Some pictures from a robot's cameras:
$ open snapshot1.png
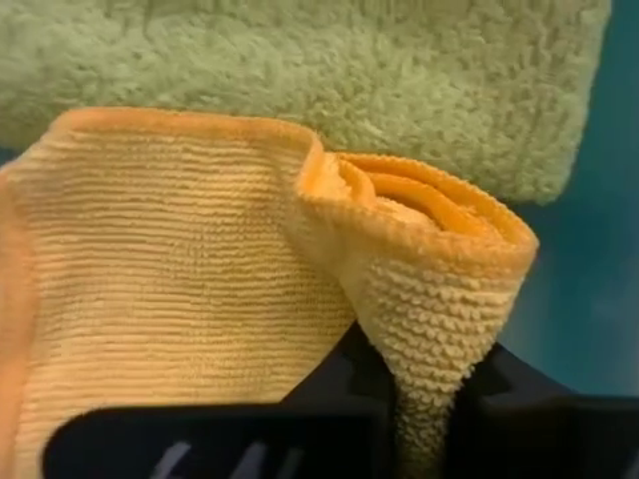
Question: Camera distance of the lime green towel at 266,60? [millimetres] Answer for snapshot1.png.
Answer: 112 mm

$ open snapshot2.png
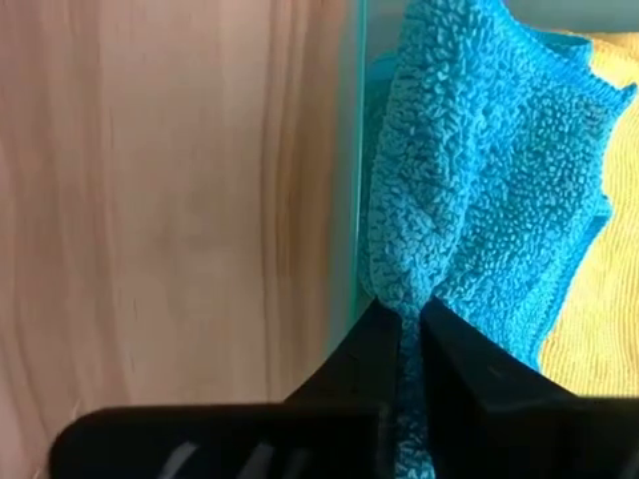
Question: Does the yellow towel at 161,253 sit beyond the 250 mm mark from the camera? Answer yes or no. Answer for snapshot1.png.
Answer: No

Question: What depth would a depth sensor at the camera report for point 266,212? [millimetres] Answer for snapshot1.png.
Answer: 111 mm

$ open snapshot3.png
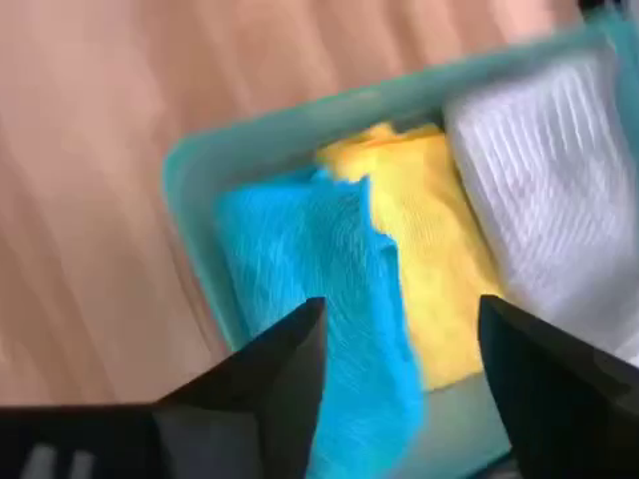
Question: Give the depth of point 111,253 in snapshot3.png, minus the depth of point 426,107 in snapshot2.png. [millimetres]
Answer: 135 mm

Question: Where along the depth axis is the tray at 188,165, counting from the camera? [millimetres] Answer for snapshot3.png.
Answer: 242 mm

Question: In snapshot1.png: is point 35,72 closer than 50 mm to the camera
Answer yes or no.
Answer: No

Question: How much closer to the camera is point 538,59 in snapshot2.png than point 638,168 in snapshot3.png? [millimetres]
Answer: 120 mm

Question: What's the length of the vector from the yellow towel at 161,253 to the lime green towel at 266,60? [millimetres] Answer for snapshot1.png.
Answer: 56 mm

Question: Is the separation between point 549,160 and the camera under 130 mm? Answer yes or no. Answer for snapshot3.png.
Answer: No

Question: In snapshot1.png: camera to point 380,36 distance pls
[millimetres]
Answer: 109 mm

